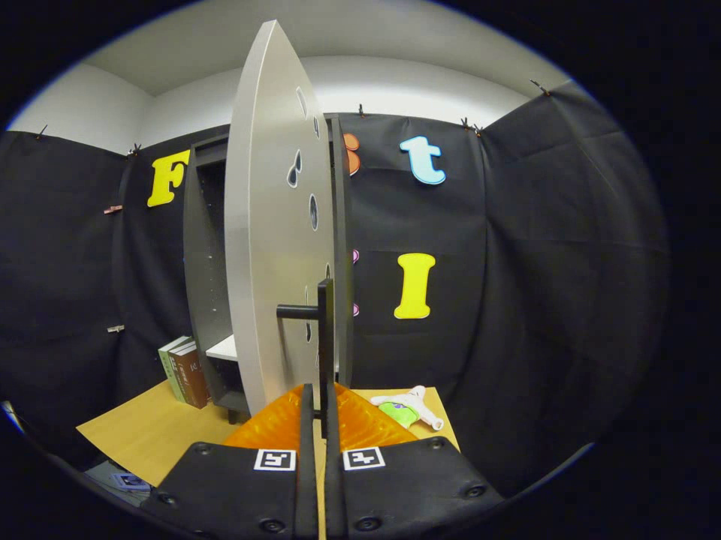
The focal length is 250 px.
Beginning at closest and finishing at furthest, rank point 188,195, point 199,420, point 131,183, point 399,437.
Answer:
1. point 399,437
2. point 188,195
3. point 199,420
4. point 131,183

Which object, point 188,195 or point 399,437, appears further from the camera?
point 188,195

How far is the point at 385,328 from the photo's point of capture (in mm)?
880

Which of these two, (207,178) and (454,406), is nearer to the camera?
(207,178)

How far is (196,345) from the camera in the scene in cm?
45.4

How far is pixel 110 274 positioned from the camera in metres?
0.69

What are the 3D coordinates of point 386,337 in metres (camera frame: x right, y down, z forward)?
(0.103, 0.284, 0.884)

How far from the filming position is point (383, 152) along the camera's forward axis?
832 millimetres

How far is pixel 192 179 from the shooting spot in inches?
16.64

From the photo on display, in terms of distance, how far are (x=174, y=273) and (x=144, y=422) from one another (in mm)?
712

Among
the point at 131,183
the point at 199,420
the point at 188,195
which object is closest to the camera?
the point at 188,195

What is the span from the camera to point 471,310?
2.929ft

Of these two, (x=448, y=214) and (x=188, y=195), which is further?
(x=448, y=214)

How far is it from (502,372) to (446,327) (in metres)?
0.33

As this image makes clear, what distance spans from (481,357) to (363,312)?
0.54 meters

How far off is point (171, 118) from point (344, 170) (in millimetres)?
1232

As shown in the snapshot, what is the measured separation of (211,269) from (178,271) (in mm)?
503

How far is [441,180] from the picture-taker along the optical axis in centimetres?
85.3

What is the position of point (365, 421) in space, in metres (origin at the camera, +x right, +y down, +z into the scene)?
(0.005, 0.074, 0.087)

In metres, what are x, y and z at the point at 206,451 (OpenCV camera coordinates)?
(-0.047, 0.069, 0.046)

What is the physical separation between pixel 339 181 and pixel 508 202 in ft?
2.38

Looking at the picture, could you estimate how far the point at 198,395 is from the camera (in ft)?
1.83

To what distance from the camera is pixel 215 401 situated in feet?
1.60
